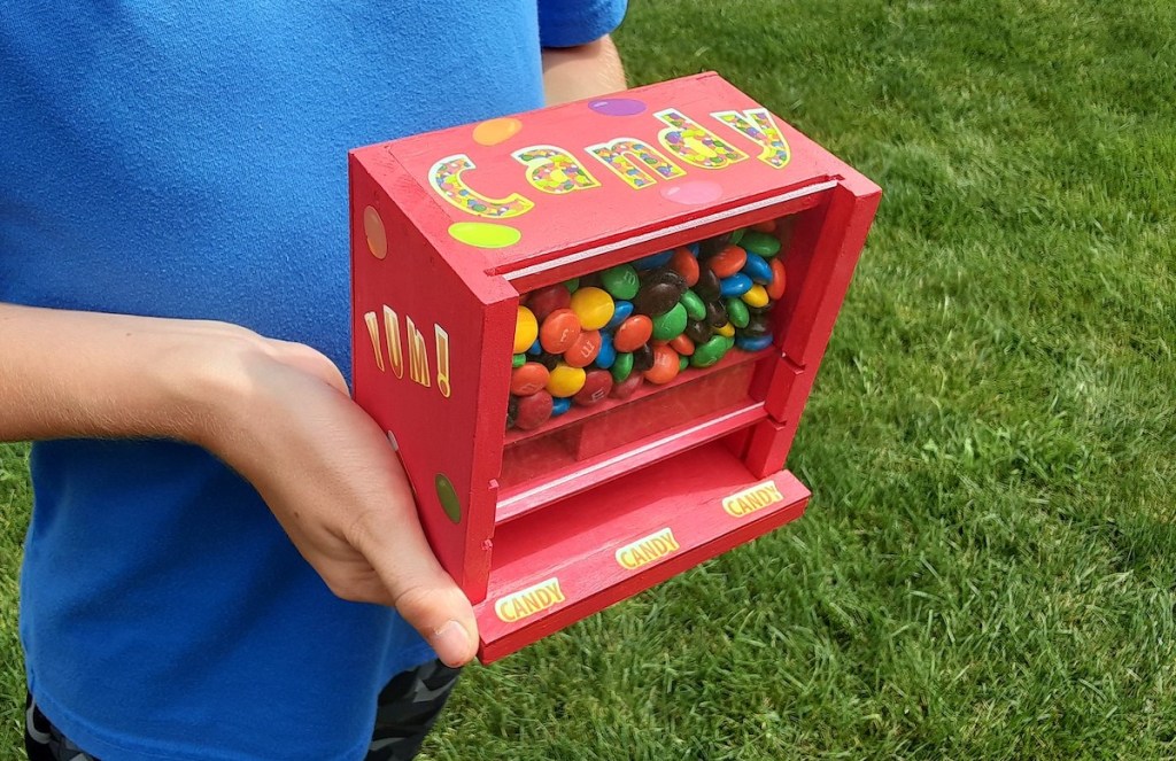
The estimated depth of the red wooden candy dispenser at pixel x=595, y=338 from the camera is 50.6 cm.
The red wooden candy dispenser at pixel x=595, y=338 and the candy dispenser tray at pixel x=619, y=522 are 8.9 cm apart.
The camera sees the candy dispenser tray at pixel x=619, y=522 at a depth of 56.9 cm.
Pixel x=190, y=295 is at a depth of 49.2 cm.
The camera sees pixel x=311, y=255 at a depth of 50.4 cm.
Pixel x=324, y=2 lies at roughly 49.8 cm from the camera.
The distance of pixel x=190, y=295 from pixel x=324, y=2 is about 9.7 cm.
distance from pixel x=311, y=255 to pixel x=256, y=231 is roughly 2.0 cm
